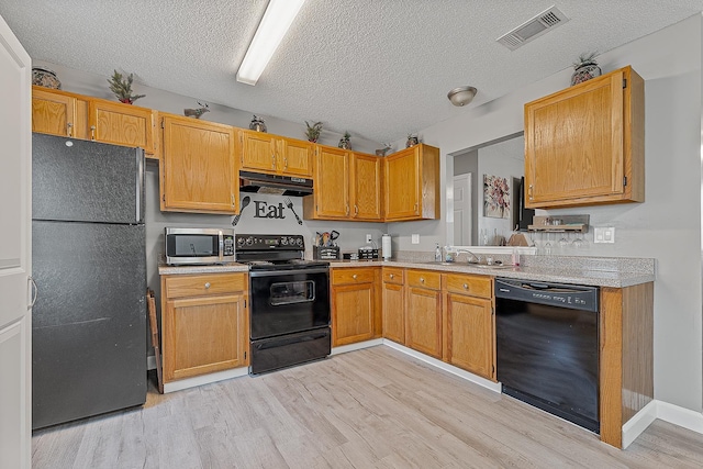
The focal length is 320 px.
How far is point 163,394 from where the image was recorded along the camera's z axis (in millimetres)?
2439

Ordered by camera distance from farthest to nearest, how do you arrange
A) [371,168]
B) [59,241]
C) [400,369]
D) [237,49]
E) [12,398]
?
[371,168] > [400,369] > [237,49] > [59,241] > [12,398]

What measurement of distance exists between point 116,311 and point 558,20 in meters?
3.42

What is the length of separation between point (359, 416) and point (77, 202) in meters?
2.25

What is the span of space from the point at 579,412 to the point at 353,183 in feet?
9.35

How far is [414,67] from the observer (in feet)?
8.52

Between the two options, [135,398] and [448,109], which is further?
[448,109]

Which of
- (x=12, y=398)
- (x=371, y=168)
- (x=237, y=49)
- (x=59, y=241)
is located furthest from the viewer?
(x=371, y=168)

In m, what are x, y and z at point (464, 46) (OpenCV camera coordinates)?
(0.81, -1.35, 2.32)

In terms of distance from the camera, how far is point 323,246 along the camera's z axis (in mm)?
3822

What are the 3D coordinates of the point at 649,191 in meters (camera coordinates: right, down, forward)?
(2.01, -0.29, 2.17)

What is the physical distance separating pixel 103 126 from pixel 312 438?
8.82ft

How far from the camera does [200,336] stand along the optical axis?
2.57 meters

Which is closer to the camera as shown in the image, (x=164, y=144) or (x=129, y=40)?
(x=129, y=40)

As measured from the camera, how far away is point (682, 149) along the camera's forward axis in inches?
80.7

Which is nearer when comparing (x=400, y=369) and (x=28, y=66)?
(x=28, y=66)

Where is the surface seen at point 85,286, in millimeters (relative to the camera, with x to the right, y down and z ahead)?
(-1682, 326, 2035)

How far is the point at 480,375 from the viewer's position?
2527 mm

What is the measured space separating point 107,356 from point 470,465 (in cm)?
228

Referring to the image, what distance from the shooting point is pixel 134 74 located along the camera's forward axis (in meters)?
2.68

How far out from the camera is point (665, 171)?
2109 millimetres

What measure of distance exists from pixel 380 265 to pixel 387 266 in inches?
3.1

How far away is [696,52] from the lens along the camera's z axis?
2010mm
